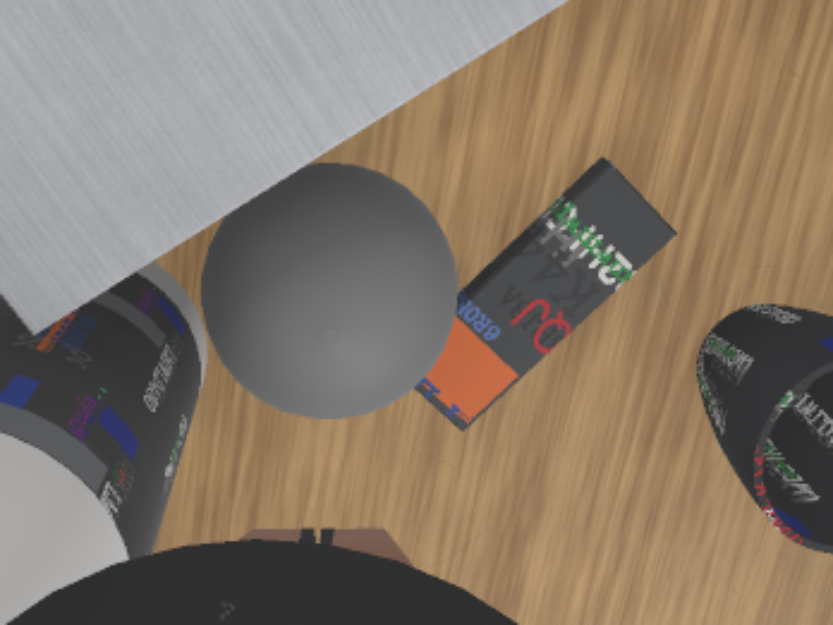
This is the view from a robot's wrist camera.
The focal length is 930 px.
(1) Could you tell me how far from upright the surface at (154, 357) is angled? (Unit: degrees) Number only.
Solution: 0
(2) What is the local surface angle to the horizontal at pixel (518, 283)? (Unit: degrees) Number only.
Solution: 0
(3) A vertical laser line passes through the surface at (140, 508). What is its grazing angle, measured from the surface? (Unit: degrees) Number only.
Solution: 0
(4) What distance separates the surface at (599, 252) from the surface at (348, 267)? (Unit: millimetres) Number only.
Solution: 92
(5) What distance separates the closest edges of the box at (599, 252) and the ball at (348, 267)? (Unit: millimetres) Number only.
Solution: 10
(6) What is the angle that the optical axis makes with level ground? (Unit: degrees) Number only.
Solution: 69
